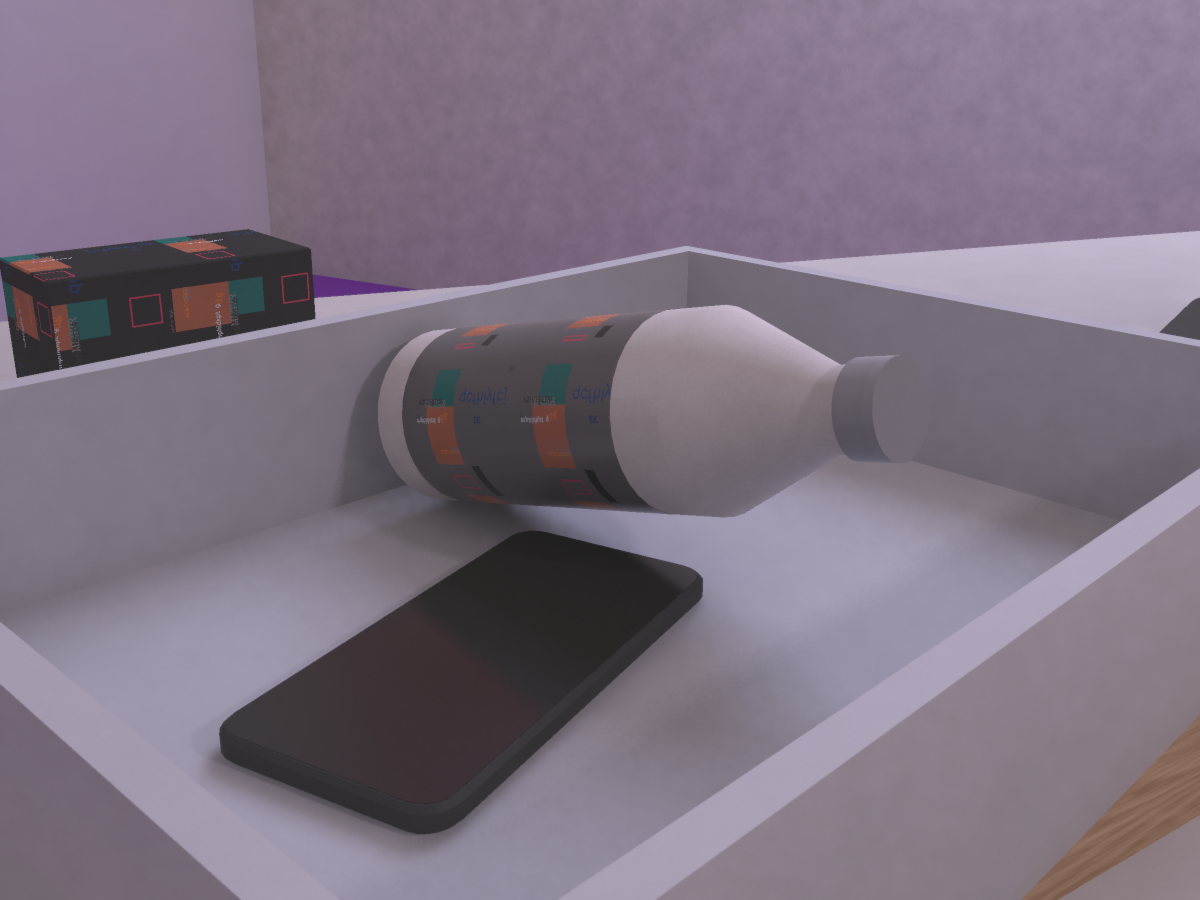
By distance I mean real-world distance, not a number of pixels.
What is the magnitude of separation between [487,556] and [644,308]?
0.655 ft

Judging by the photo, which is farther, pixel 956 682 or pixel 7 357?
pixel 7 357

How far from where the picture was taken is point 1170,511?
0.986 ft

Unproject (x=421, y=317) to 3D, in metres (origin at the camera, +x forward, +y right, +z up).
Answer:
(0.489, -0.070, 0.052)

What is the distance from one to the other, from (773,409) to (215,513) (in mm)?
208

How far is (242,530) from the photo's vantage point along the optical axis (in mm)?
454

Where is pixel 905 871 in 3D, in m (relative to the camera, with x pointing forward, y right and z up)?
(0.229, 0.056, -0.077)

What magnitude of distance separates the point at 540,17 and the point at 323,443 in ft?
11.155

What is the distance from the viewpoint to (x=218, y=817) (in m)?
0.185

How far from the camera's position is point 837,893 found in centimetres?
21.1

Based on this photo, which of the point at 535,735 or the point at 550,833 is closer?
the point at 550,833

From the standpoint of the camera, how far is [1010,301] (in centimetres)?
83.6

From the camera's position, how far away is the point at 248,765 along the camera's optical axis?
1.040 feet

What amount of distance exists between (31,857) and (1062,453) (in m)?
0.391

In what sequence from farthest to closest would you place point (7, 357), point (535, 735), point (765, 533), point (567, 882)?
point (7, 357) → point (765, 533) → point (535, 735) → point (567, 882)

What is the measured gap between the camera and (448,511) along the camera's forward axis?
1.574ft

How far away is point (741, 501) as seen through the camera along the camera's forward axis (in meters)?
0.380
